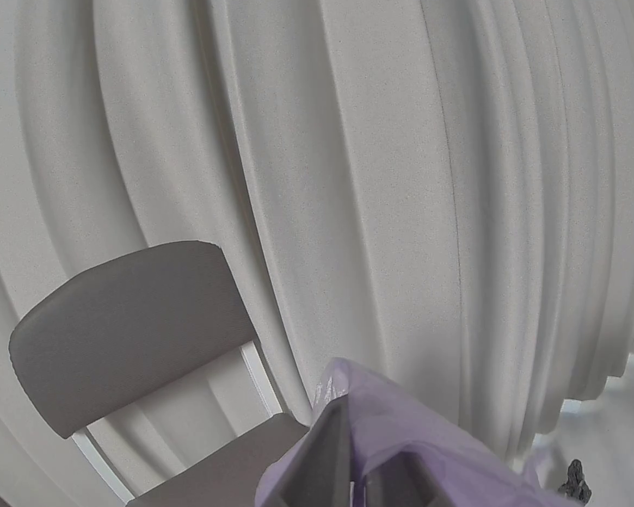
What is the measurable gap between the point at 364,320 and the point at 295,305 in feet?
0.444

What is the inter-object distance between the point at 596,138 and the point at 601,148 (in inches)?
1.27

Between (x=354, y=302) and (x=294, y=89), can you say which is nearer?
(x=294, y=89)

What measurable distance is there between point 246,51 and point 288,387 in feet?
1.692

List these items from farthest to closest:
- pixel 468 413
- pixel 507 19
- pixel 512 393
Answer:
pixel 468 413, pixel 512 393, pixel 507 19

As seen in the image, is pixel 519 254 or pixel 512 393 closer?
pixel 519 254

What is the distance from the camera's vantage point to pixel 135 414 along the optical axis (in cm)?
43.5

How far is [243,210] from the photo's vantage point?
39.8 cm

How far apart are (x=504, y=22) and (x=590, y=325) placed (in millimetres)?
806

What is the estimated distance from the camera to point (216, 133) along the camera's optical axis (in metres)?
0.359

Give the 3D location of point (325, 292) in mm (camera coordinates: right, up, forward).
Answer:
(11, -52, 373)

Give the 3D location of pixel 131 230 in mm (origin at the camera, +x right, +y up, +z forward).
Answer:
(-307, 38, 428)

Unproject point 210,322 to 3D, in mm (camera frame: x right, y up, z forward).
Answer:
(-172, -111, 439)

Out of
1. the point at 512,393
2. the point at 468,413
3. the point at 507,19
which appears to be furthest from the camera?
the point at 468,413

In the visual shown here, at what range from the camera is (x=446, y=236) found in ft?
1.172

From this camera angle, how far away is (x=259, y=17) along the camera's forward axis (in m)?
0.272

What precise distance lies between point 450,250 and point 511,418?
460 millimetres

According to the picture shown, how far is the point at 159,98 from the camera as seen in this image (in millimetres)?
395

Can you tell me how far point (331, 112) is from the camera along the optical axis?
0.360m

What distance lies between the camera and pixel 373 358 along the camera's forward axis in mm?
458

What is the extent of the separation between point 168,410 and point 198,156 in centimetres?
45.8

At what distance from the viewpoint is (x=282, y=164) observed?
1.042 ft
